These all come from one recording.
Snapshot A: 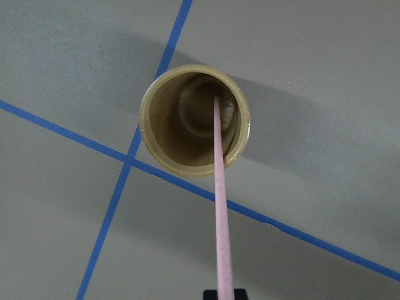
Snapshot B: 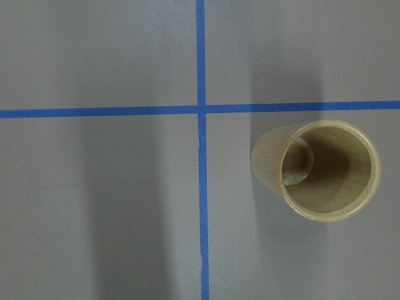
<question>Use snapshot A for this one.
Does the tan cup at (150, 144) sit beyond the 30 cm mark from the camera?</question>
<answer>no</answer>
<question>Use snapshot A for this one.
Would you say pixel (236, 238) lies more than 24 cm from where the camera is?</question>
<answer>yes</answer>
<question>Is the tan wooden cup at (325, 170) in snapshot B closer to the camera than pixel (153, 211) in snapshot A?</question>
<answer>yes</answer>
